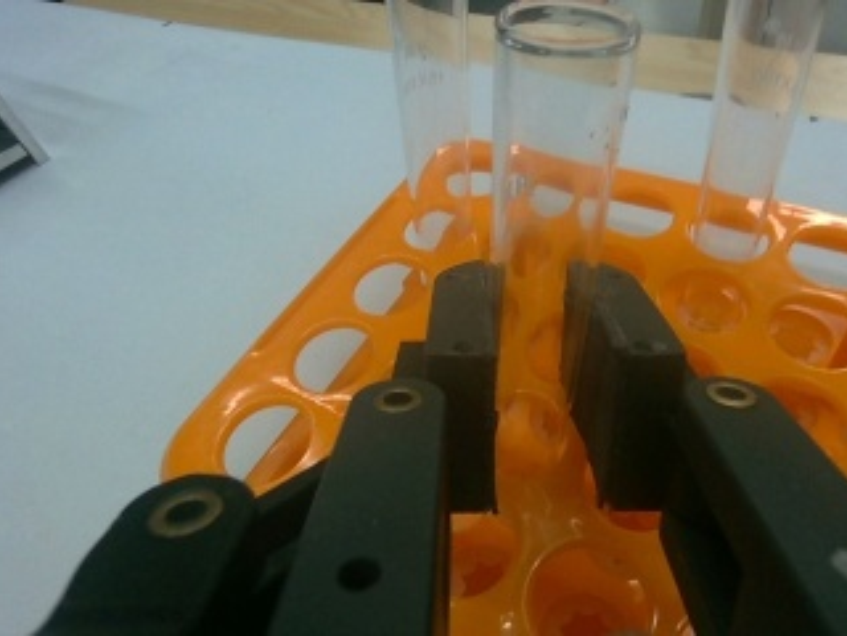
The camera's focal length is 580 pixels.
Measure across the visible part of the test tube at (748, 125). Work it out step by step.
Actual span ≈ 1.4 cm
Endpoints: (713, 118), (789, 133)
Span in the image = sqrt((789 - 713)^2 + (133 - 118)^2) = 77 px
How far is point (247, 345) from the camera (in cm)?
19.1
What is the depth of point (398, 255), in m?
0.143
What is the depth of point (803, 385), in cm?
10.8
